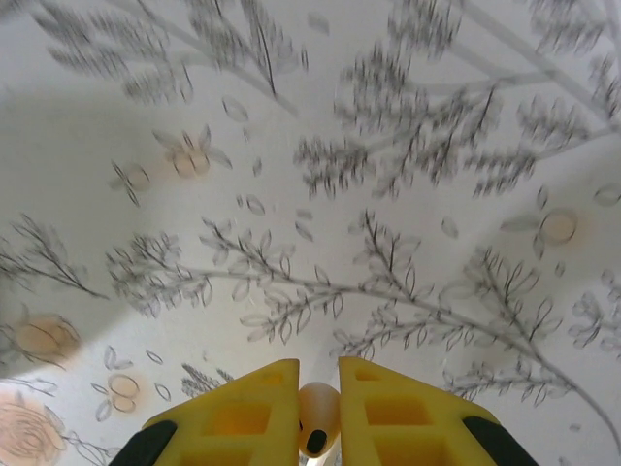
Prompt: Give me the direct distance from the spot at (x=395, y=228) to the spot at (x=62, y=68). (Unit: inches)
Response: approximately 3.5 inches

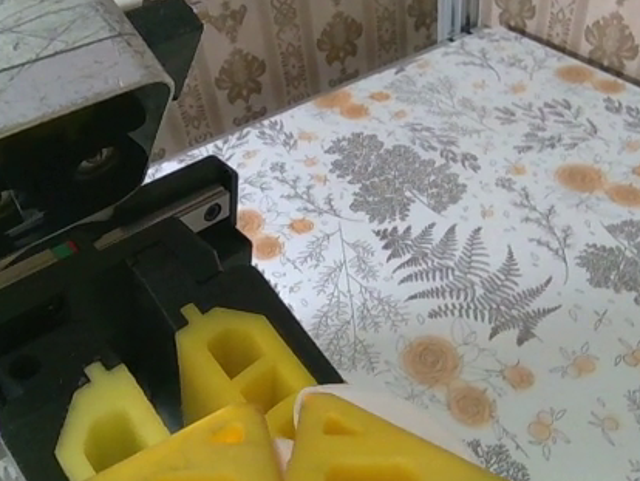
Prompt: Give me the direct distance from the spot at (x=558, y=90) to the spot at (x=492, y=467). (Unit: inches)
Response: approximately 17.1 inches

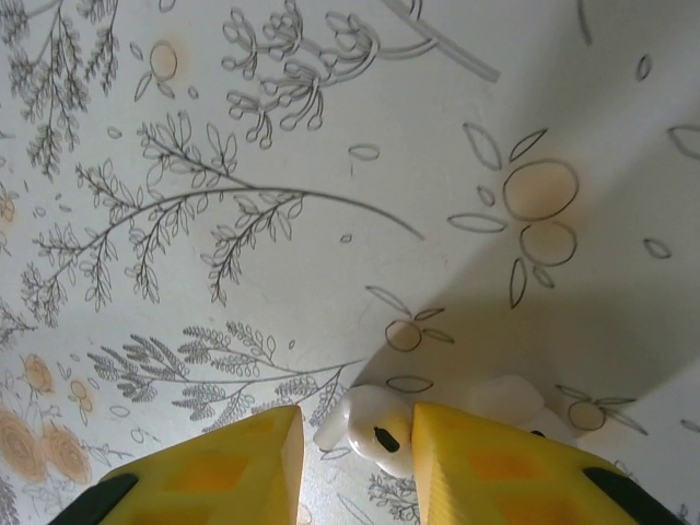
Prompt: Give me the direct distance from the spot at (x=571, y=179) to the spot at (x=26, y=177). (Unit: inches)
Response: approximately 6.5 inches

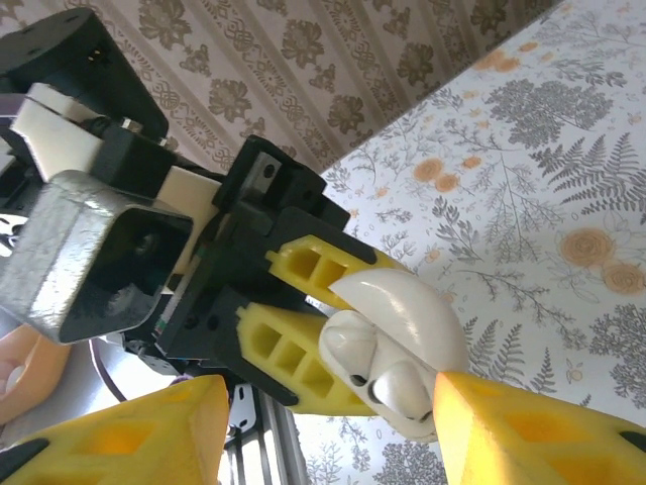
Prompt: Give me the direct distance from the spot at (x=518, y=376) to the spot at (x=417, y=188). (Unit: inches)
Response: approximately 10.3 inches

